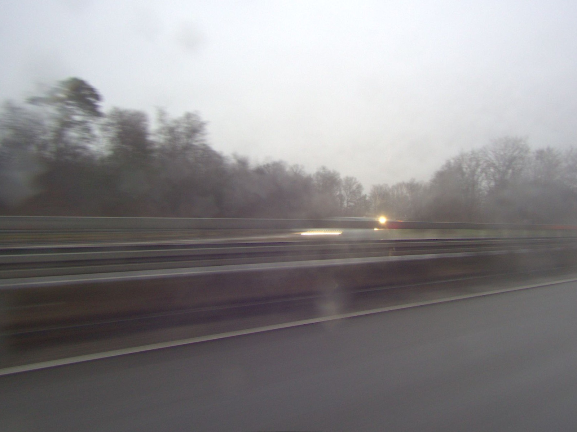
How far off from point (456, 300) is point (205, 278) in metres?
4.80

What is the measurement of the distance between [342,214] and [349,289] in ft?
5.80

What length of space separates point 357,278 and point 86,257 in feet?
16.7

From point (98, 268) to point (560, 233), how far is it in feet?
55.2

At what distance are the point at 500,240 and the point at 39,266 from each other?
1213cm

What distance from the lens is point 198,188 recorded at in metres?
42.2

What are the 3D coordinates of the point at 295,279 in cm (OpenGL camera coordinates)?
(15, -122, -705)

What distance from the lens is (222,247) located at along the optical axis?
21.0 ft

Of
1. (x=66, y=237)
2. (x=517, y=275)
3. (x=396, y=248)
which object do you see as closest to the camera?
(x=66, y=237)

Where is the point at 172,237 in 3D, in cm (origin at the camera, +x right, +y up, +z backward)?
(-205, -37, -630)

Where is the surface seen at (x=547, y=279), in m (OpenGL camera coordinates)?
(6.65, -1.57, -9.10)

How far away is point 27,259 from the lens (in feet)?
16.2

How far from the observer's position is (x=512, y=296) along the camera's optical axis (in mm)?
6980

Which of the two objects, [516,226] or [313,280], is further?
[516,226]

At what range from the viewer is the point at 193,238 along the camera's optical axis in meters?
6.65

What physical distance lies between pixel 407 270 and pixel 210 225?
468 centimetres

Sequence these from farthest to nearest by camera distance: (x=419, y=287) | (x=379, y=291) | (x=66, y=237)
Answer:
(x=419, y=287), (x=379, y=291), (x=66, y=237)

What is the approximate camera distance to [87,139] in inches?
1889

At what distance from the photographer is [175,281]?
21.9 feet

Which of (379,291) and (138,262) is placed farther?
(379,291)

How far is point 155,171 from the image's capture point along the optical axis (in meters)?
36.3

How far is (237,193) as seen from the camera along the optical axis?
1876 inches

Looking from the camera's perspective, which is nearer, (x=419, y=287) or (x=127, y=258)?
(x=127, y=258)
